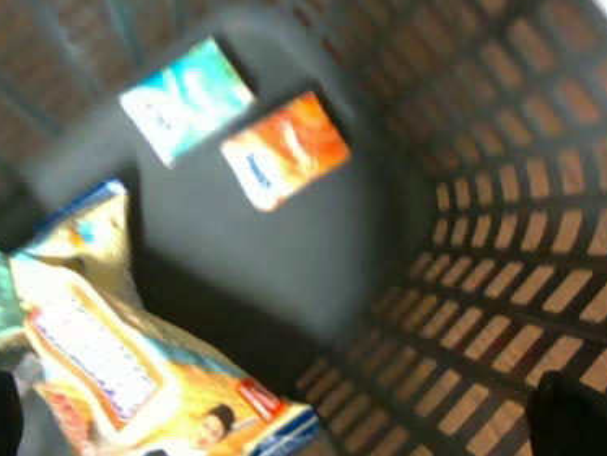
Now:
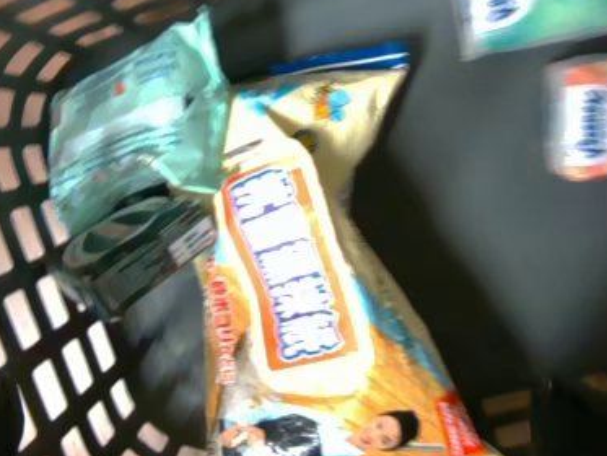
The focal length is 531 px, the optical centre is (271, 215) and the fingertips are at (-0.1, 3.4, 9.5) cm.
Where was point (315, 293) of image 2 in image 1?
[124, 361]
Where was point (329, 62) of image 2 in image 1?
[71, 207]
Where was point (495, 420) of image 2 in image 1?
[305, 389]
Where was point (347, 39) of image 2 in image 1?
[82, 187]
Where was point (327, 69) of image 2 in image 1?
[71, 211]
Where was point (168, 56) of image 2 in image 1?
out of view
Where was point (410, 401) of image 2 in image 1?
[218, 397]
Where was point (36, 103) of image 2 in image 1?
out of view
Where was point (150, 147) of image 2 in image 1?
out of view
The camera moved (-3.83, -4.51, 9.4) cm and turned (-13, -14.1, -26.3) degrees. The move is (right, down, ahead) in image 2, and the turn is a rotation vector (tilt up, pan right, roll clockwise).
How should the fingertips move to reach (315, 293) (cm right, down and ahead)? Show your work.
Match in image 1: (124, 361)
Lens distortion: small
Corrected for the turn = (124, 361) rotated by (13, 14.1, 26.3) degrees = (237, 191)
Disparity in y = 191 - 293 = -102 px
Pixels from centre = 191 - 215 = -24 px
Depth = (focal length × move down - pixels from centre × move ahead) / disparity = (531 × (-4.51) - (-24) × 9.4) / (-102) = (-2394.81 - (-225.6)) / (-102) = -2169.21 / (-102) = 21.3 cm
Right of the camera = (x - centre x) × depth / focal length = (315 - 271) × 21.3 / 531 = 1.8 cm
Down from the camera = (y - centre y) × depth / focal length = (293 - 215) × 21.3 / 531 = 3.1 cm
Offset = (right, down, depth) - fingertips = (1.8, 3.1, 21.3) - (-0.1, 3.4, 9.5) = (1.9, -0.3, 11.8) cm
Between the fingers? no
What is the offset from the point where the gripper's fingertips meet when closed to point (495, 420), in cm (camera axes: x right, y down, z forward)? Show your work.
Match in image 1: (305, 389)
Lens distortion: small
Corrected for the turn = (305, 389) rotated by (13, 14.1, 26.3) degrees = (378, 296)
Disparity in y = 296 - 420 = -124 px
Pixels from centre = 296 - 215 = 81 px
Depth = (focal length × move down - pixels from centre × move ahead) / disparity = (531 × (-4.51) - 81 × 9.4) / (-124) = (-2394.81 - 761.4) / (-124) = -3156.21 / (-124) = 25.5 cm
Right of the camera = (x - centre x) × depth / focal length = (495 - 271) × 25.5 / 531 = 10.8 cm
Down from the camera = (y - centre y) × depth / focal length = (420 - 215) × 25.5 / 531 = 9.8 cm
Offset = (right, down, depth) - fingertips = (10.8, 9.8, 25.5) - (-0.1, 3.4, 9.5) = (10.9, 6.4, 16.0) cm
Between the fingers? no
